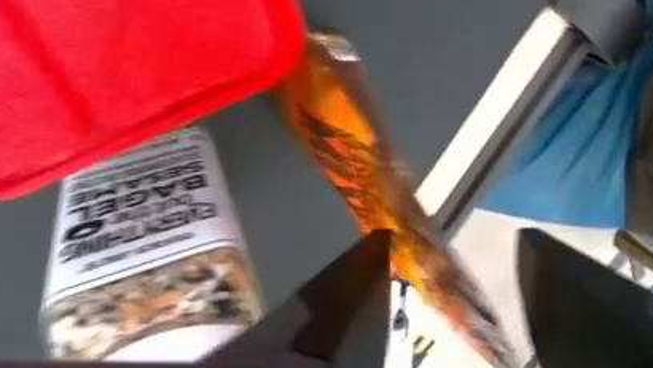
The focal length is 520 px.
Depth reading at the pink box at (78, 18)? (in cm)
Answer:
8.1
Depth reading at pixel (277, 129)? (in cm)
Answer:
19.4
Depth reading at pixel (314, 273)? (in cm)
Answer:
23.5
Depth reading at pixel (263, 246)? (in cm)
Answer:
21.9
